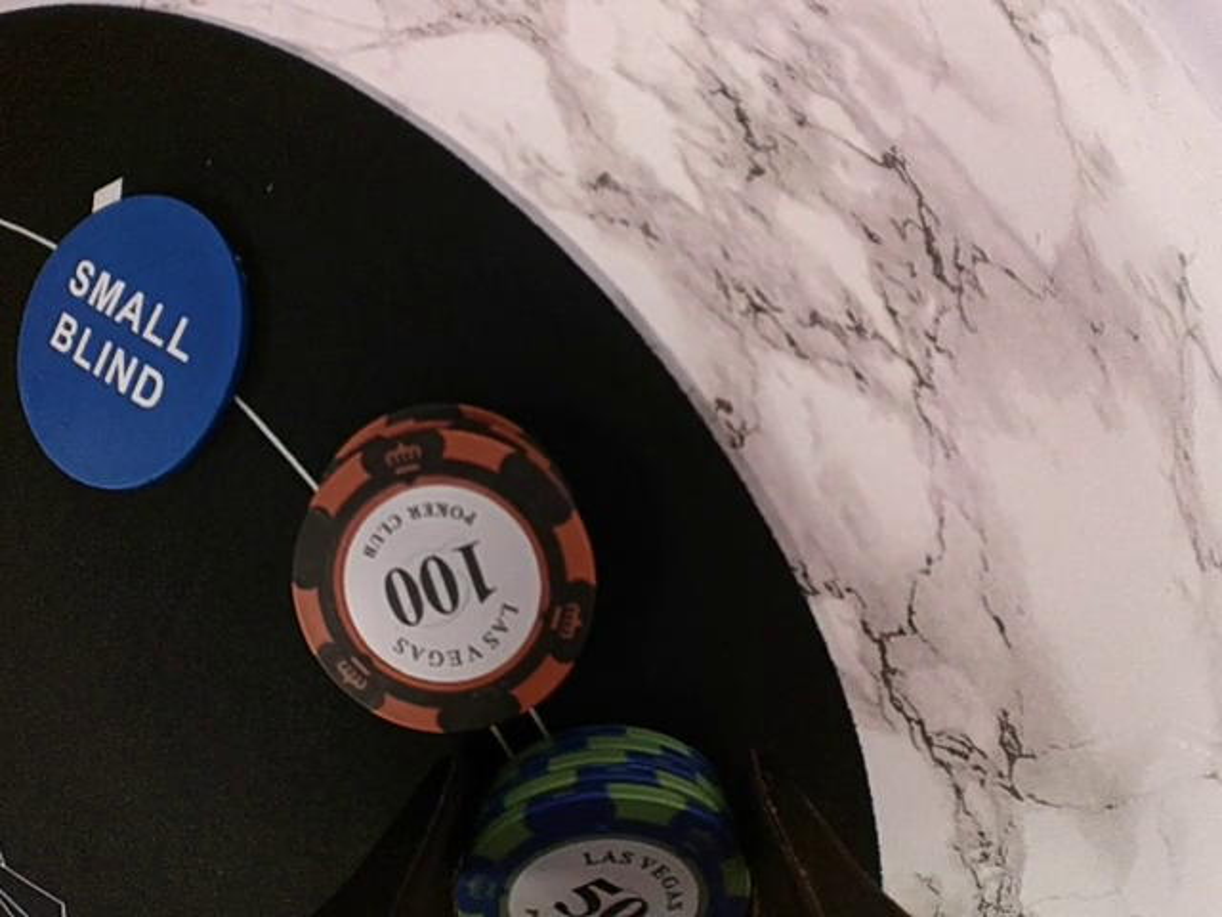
If a wiper moved leftward across the whole photo, which would it pass later, the blue small-blind disc at pixel (134, 323) or the chip at pixel (443, 558)?
[a] the blue small-blind disc
[b] the chip

a

Suppose the image is a map with north at the top. Is the blue small-blind disc at pixel (134, 323) north of the chip at pixel (443, 558)?
[a] no
[b] yes

b

To list the chip at pixel (443, 558) ahead of the blue small-blind disc at pixel (134, 323) when naming things across the image from one edge to the other, which edge, right or left, do you begin at?
[a] right
[b] left

a

